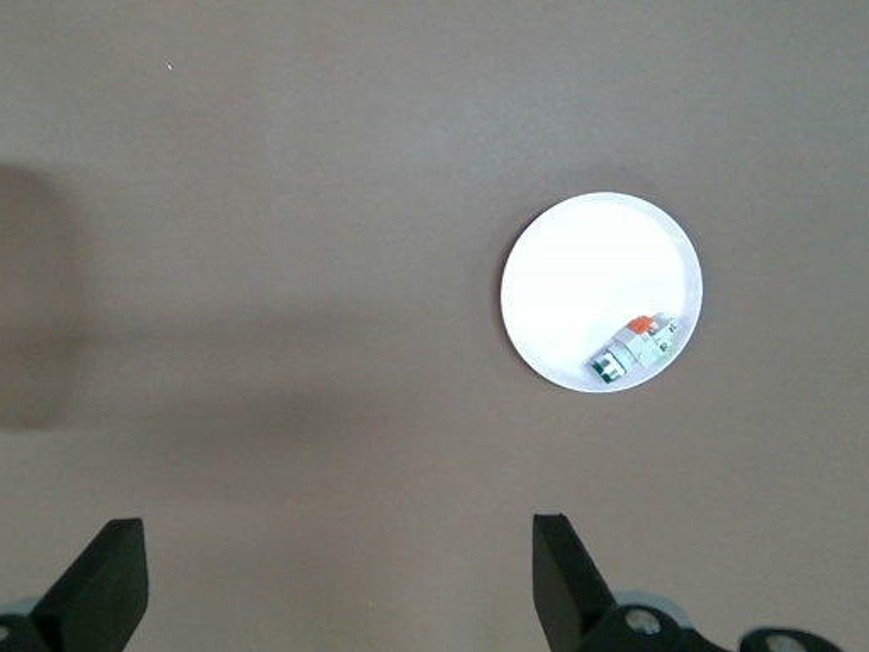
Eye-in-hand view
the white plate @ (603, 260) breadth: 18.4 cm
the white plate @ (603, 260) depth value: 60.8 cm
